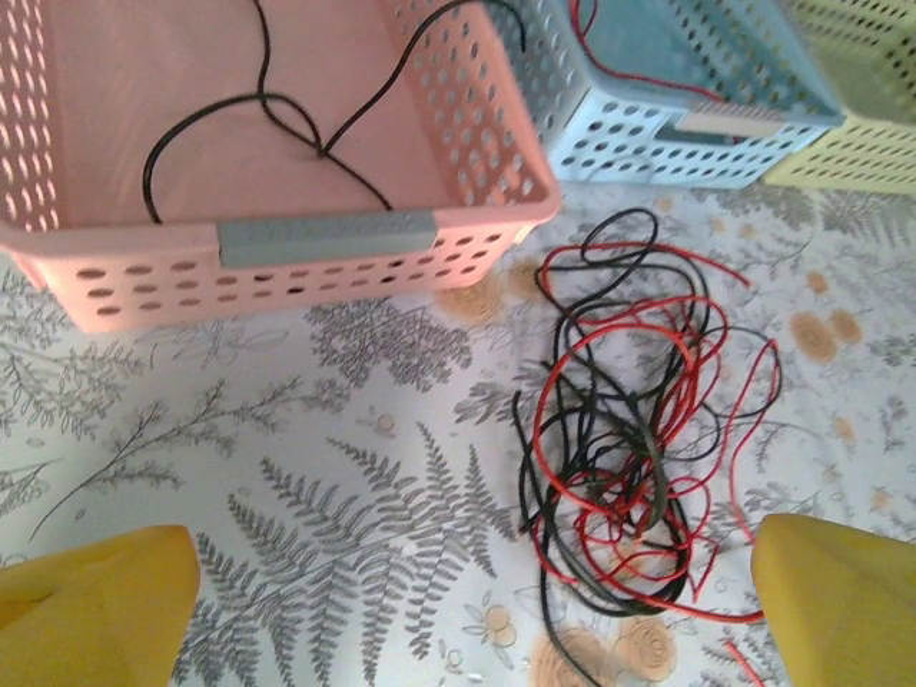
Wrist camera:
**If the blue basket @ (x=608, y=129) were slid sideways to the nearer side edge of the photo, which edge would it reach, right or left?**
Right

**Someone sharing the camera's viewpoint is told to glance toward the blue basket @ (x=608, y=129). With 12 o'clock straight ahead, should they glance nearer 9 o'clock or 3 o'clock?**
3 o'clock

